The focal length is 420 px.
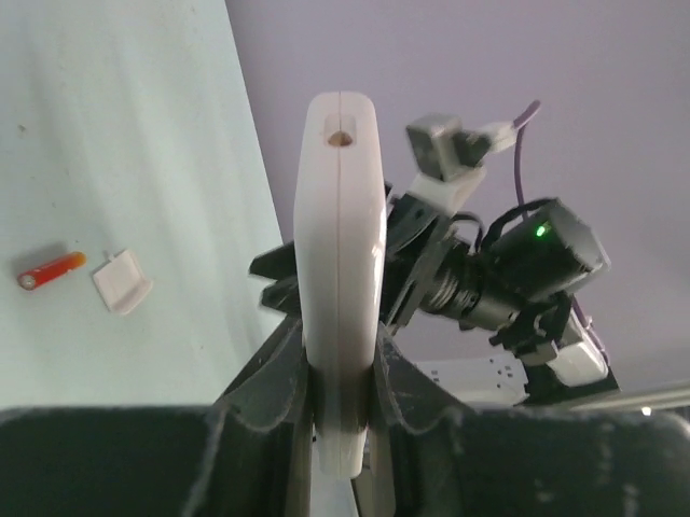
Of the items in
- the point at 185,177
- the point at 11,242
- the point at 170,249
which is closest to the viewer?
the point at 11,242

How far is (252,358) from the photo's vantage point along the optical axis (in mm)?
528

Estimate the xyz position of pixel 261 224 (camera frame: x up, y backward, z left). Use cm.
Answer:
(6.0, -67.6, 14.0)

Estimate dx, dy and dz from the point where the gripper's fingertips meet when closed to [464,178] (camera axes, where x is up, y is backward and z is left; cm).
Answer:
(7.6, -14.2, -8.2)

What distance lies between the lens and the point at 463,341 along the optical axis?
0.85m

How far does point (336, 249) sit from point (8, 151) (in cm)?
25.5

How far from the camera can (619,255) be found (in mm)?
790

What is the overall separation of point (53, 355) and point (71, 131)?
0.15 metres

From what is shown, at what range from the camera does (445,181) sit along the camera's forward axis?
29.0cm

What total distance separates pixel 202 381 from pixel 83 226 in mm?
183

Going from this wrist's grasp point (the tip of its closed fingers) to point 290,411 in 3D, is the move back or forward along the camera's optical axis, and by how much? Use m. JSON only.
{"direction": "back", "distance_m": 0.077}

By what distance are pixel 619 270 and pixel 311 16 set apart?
2.463 ft

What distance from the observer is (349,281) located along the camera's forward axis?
0.08 metres

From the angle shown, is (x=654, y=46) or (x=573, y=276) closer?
(x=573, y=276)

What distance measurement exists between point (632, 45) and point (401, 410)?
0.91 meters

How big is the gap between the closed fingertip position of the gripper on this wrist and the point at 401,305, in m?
0.14

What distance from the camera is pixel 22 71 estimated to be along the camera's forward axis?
25.7 centimetres

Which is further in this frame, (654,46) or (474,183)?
(654,46)

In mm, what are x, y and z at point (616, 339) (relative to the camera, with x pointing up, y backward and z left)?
(-153, -819, -525)

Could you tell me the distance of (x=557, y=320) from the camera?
35.7 centimetres

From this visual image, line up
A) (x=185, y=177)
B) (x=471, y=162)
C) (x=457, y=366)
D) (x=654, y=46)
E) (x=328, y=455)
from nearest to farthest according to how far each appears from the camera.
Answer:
(x=328, y=455) → (x=471, y=162) → (x=185, y=177) → (x=457, y=366) → (x=654, y=46)

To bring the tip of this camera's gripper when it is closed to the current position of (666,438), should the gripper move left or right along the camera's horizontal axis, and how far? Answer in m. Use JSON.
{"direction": "right", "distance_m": 0.027}

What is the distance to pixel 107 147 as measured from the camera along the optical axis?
0.33m

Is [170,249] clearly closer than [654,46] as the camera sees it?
Yes

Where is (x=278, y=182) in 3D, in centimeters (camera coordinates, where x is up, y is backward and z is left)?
(15.6, -82.7, 13.7)

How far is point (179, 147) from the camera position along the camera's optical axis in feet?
1.46

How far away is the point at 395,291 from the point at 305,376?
18.5cm
